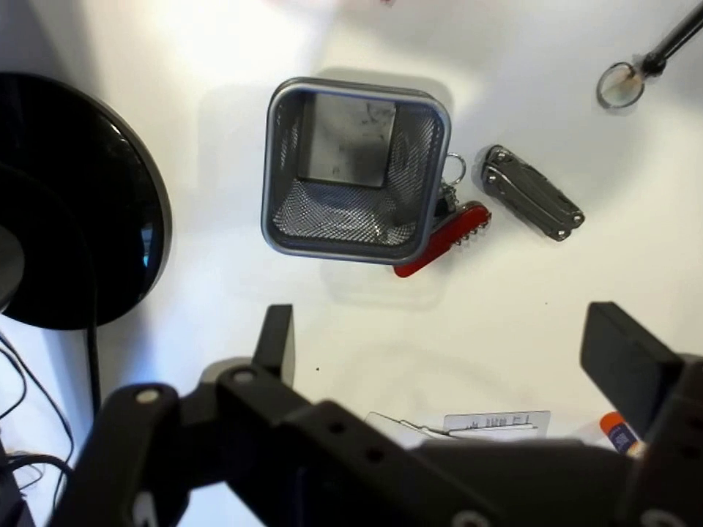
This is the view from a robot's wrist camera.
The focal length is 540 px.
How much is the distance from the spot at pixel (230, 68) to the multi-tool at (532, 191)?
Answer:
about 24.7cm
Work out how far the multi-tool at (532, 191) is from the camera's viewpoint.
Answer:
about 42.5cm
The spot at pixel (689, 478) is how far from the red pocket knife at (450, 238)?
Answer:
about 36.1cm
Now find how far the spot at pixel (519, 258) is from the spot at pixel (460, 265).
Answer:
about 5.1cm
